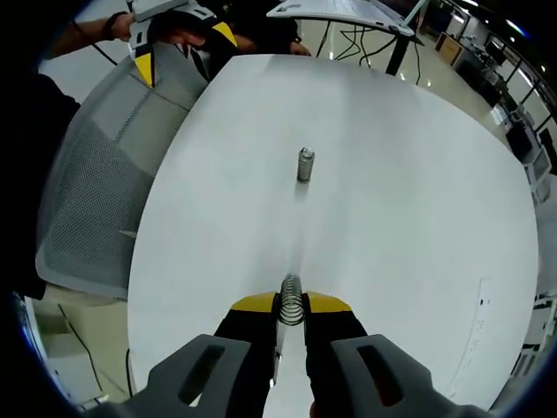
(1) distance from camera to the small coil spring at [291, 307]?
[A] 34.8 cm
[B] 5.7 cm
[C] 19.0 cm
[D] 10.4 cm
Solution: [D]
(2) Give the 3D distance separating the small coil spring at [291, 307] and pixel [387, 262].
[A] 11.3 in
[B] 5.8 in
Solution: [B]
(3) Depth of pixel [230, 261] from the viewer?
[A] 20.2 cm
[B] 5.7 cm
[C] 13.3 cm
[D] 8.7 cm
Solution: [A]
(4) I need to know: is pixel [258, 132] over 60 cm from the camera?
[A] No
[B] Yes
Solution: [A]
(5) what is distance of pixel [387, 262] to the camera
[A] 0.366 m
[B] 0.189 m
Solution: [B]
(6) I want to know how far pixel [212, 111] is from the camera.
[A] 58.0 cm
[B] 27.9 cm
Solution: [B]
